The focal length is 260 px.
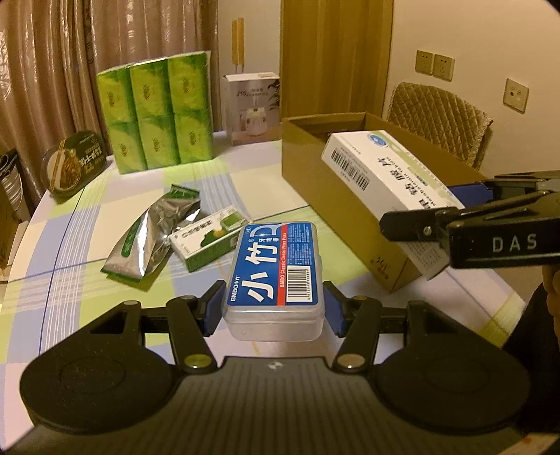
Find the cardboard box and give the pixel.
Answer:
(336,196)

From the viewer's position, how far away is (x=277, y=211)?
0.445 meters

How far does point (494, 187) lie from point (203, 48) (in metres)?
1.535

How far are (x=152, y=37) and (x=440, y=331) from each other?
1.593 m

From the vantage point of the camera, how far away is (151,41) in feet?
3.429

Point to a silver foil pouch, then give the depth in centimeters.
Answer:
(154, 231), 34.2 centimeters

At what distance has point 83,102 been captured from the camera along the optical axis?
1012mm

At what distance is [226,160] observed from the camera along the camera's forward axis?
59.8 cm

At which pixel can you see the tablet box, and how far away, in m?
(389, 175), 0.171 m

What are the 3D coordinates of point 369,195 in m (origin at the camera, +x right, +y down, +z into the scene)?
(0.067, -0.020, 0.179)

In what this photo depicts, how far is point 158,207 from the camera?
35.8 centimetres

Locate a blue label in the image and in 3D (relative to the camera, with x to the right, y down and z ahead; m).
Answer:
(275, 277), at (0.000, 0.028, 0.135)

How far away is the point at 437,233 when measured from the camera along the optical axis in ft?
0.402

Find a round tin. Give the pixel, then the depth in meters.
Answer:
(75, 161), 0.475 meters

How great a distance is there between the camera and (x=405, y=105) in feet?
2.656

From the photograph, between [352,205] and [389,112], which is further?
[389,112]

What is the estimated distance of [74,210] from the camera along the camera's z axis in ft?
1.428

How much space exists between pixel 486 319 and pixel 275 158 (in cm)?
54.0

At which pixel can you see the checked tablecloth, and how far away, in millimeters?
(70, 245), 358 millimeters

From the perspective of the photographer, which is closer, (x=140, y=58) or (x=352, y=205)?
(x=352, y=205)

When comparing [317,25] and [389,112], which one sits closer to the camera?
[317,25]

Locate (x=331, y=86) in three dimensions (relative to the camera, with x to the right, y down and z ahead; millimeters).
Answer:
(196, -483, 821)

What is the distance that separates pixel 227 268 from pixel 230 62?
111.7 cm
